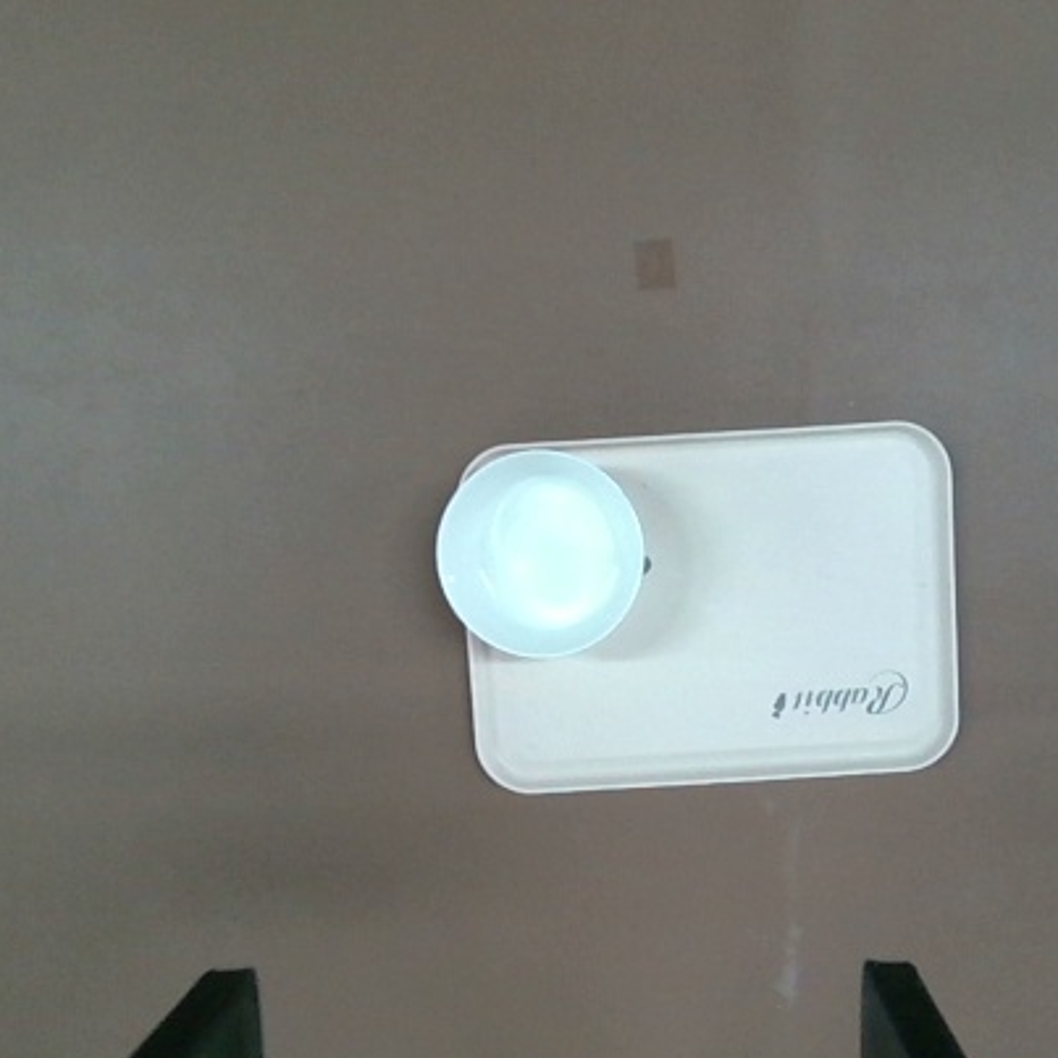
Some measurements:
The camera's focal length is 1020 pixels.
[INFO] the white bowl @ column 536, row 542 width across (centimetres): 12.1
[INFO] the white bowl @ column 536, row 542 range from camera (centimetres): 61.8
